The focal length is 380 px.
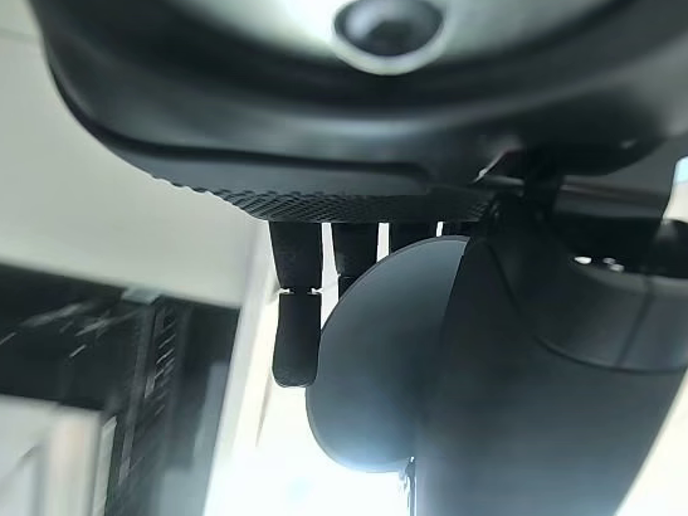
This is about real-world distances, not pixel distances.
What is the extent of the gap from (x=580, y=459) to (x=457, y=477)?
0.02 meters

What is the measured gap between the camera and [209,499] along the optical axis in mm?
812

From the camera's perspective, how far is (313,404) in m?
0.12

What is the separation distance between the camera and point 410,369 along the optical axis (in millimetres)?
115

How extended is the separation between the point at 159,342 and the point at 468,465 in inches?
33.07

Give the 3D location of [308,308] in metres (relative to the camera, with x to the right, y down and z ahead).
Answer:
(-0.014, 0.020, 0.151)

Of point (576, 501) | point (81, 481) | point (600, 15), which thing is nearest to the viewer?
point (600, 15)

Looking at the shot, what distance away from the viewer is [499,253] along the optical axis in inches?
2.49

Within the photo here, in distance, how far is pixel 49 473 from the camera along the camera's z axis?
56.3cm

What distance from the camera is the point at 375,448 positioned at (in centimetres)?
11.7

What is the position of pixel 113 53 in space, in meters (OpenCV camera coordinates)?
(-0.027, -0.024, 0.051)

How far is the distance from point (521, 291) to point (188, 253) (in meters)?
0.81

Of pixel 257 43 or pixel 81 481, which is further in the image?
pixel 81 481

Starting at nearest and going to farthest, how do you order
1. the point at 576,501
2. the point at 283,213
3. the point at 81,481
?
the point at 576,501, the point at 283,213, the point at 81,481

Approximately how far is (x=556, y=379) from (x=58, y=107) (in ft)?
3.09

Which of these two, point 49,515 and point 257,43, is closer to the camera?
point 257,43

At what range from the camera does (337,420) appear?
12.2 centimetres

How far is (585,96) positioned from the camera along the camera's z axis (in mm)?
47

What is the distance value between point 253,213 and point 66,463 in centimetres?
66.4

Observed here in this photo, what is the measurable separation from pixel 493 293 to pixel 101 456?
27.03 inches

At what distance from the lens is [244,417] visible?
78.7 centimetres

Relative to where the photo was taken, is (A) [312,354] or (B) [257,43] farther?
(A) [312,354]

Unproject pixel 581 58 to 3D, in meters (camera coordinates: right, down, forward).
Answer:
(0.029, -0.024, 0.045)
